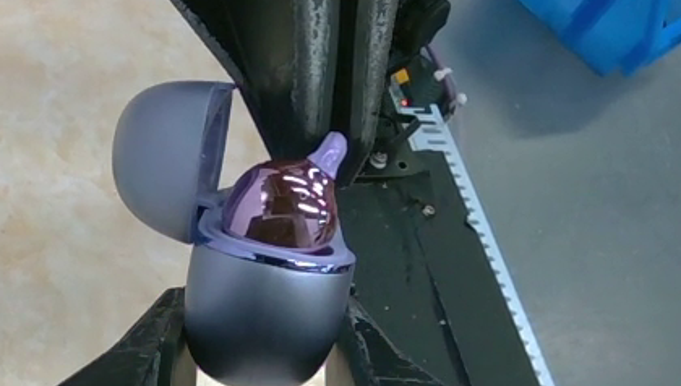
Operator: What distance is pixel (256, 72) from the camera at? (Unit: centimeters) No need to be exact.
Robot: 13 centimeters.
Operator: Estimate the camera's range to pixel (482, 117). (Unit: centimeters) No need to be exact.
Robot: Depth: 62 centimeters.
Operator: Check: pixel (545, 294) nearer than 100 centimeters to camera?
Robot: Yes
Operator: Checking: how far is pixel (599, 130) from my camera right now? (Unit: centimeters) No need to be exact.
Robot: The camera is 67 centimeters from pixel (599, 130).
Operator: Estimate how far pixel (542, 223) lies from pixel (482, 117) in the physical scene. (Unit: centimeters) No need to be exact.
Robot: Approximately 11 centimeters.
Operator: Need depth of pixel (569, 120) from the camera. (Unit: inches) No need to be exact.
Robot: Maybe 26 inches.
